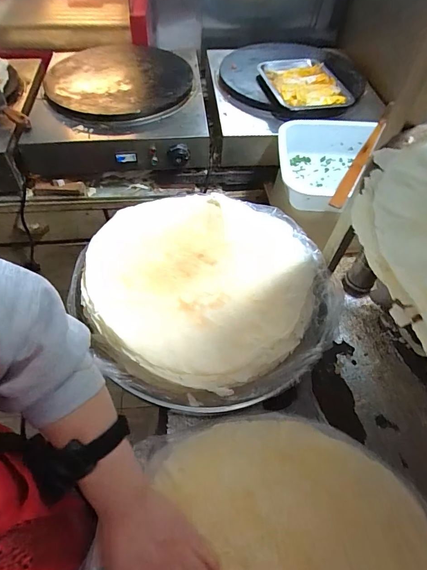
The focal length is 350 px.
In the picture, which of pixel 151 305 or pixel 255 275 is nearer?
pixel 151 305

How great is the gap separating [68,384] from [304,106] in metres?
0.781

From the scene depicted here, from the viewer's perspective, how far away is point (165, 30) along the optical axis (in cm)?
135.9

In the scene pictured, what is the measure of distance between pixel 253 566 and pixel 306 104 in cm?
85.3

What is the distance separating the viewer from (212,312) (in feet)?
1.788

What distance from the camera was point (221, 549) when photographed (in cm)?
38.8

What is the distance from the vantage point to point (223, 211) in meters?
0.654

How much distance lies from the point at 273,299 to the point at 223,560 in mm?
332

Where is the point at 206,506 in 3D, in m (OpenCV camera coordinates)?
(-0.008, 0.259, 0.410)

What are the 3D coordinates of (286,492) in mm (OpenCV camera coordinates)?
(86, 245, 420)

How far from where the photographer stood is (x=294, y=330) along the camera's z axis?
1.658 feet

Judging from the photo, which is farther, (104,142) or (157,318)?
(104,142)

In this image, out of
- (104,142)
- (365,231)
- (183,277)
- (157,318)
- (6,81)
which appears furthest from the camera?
(6,81)

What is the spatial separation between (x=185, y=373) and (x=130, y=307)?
0.127 meters

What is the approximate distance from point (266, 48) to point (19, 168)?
2.475ft

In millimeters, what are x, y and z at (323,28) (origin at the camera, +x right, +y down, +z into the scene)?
(356, -833, 1172)

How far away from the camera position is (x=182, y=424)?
525mm

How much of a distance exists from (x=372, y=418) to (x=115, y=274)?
45.4 cm

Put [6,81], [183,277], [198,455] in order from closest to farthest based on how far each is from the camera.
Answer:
[198,455], [183,277], [6,81]

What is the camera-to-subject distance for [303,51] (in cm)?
107.5

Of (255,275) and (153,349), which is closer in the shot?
(153,349)

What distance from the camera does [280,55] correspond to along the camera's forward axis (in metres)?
1.035

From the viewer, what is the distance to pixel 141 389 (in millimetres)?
471
